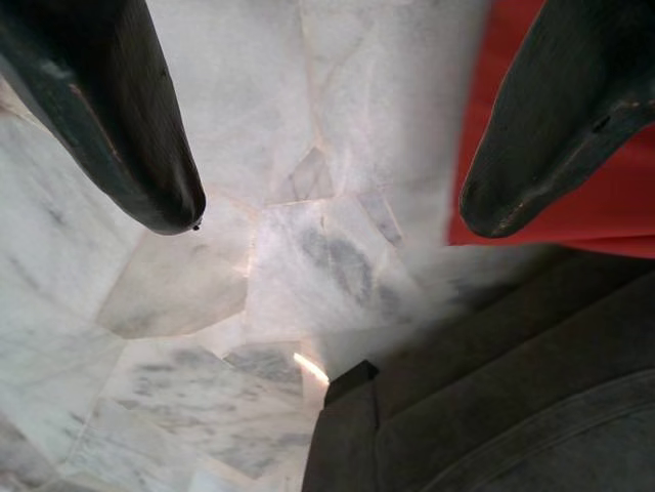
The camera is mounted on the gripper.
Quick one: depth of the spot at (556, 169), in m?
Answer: Somewhere near 0.068 m.
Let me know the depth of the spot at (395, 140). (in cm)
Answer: It's about 68.8 cm away.
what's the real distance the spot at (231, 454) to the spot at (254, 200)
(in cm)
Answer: Approximately 74.7 cm.
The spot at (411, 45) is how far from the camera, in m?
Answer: Somewhere near 0.621 m.
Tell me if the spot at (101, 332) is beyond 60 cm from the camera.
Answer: yep
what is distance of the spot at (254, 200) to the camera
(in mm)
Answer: I'd say 740 mm.
